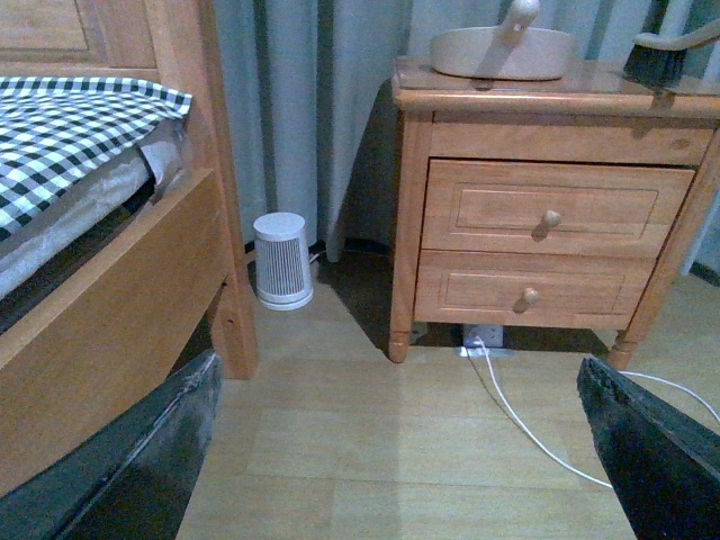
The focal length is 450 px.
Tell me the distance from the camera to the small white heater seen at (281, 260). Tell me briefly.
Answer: Depth: 97.6 centimetres.
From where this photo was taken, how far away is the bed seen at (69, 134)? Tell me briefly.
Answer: It's about 38.1 centimetres away.
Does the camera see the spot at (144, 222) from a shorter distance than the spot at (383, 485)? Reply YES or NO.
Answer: YES
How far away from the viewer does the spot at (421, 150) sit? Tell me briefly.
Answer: Approximately 65.2 centimetres.
